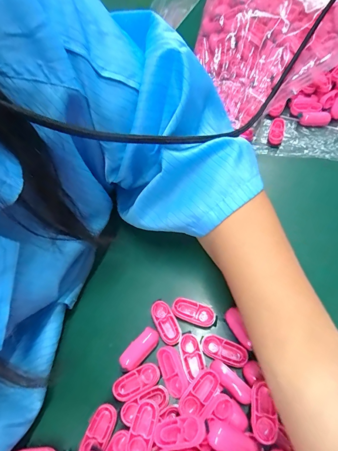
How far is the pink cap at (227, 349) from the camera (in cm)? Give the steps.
Edges: (201, 340), (247, 361)
Actual size ≈ 3.7 cm
Apparent size = √((247 − 201)² + (361 − 340)²) = 51 px
Focal length ≈ 290 px
Depth = focal length × actual size ÷ apparent size = 290 × 3.7 ÷ 51 = 21.0 cm
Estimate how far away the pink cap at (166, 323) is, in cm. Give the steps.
Edges: (155, 301), (176, 344)
Actual size ≈ 3.7 cm
Apparent size = √((176 − 155)² + (344 − 301)²) = 48 px
Depth = focal length × actual size ÷ apparent size = 290 × 3.7 ÷ 48 = 22.4 cm
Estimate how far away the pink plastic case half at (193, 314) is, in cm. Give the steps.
Edges: (172, 305), (215, 320)
Actual size ≈ 3.6 cm
Apparent size = √((215 − 172)² + (320 − 305)²) = 46 px
Depth = focal length × actual size ÷ apparent size = 290 × 3.6 ÷ 46 = 22.7 cm
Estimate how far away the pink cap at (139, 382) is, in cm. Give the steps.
Edges: (113, 395), (159, 369)
Actual size ≈ 3.8 cm
Apparent size = √((159 − 113)² + (395 − 369)²) = 53 px
Depth = focal length × actual size ÷ apparent size = 290 × 3.8 ÷ 53 = 20.8 cm
